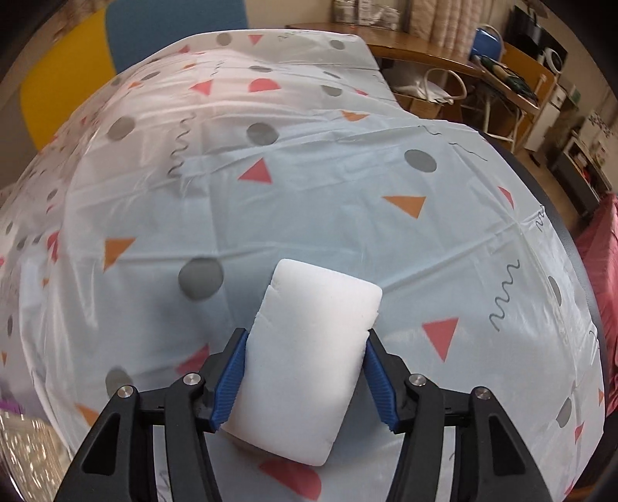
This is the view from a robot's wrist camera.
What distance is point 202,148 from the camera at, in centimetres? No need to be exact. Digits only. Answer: 18
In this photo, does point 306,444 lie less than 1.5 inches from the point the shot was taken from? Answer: No.
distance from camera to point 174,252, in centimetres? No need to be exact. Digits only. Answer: 15
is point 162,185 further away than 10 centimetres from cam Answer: Yes.
